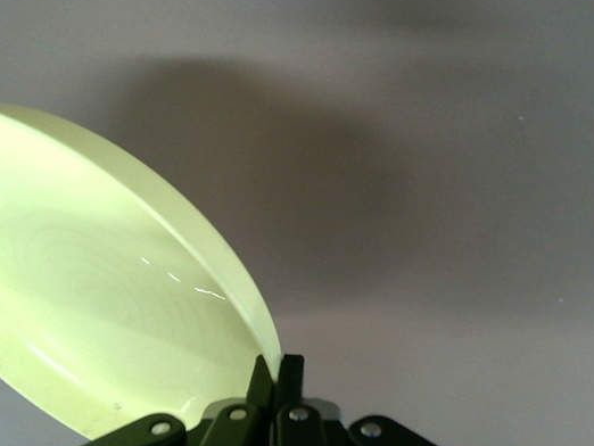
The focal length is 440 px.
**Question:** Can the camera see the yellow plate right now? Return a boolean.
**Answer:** True

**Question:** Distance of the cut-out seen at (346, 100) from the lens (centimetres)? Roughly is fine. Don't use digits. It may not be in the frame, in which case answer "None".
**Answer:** None

